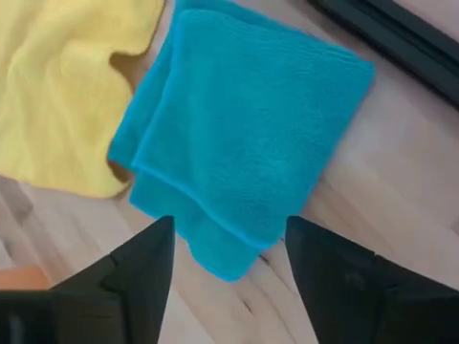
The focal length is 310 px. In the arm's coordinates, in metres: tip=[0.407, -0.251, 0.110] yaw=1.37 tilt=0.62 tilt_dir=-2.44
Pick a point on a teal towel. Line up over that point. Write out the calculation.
Teal towel: at (251, 91)
Going straight down, the gripper lands at: (295, 204)
Error right in the image ≈ -0.026 m
Error up in the image ≈ 0.074 m
Image right, in the arm's axes = (cos(yaw), sin(yaw)) = (cos(1.37), sin(1.37)) = (0.199, 0.980)
Image up, in the arm's axes = (-sin(yaw), cos(yaw)) = (-0.980, 0.199)
Move = error right * image right + error up * image up = -0.026 * (0.199, 0.980) + 0.074 * (-0.980, 0.199) = (-0.078, -0.011) m
Goal = tip + move = (0.407, -0.251) + (-0.078, -0.011) = (0.329, -0.262) m
Distance to move = sqrt((-0.078)^2 + (-0.011)^2) = 0.079 m
Lined up before moving (within 0.02 m)? 0.079 >= 0.02, so no
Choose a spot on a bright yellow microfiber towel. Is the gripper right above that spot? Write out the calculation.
Bright yellow microfiber towel: at (52, 94)
Going straight down, the gripper lands at: (295, 204)
Error right in the image ≈ -0.246 m
Error up in the image ≈ 0.103 m
Image right, in the arm's axes = (cos(yaw), sin(yaw)) = (cos(1.37), sin(1.37)) = (0.199, 0.980)
Image up, in the arm's axes = (-sin(yaw), cos(yaw)) = (-0.980, 0.199)
Move = error right * image right + error up * image up = -0.246 * (0.199, 0.980) + 0.103 * (-0.980, 0.199) = (-0.150, -0.221) m
Goal = tip + move = (0.407, -0.251) + (-0.150, -0.221) = (0.257, -0.472) m
Distance to move = sqrt((-0.150)^2 + (-0.221)^2) = 0.267 m
Lined up (within 0.02 m)? 0.267 >= 0.02, so no
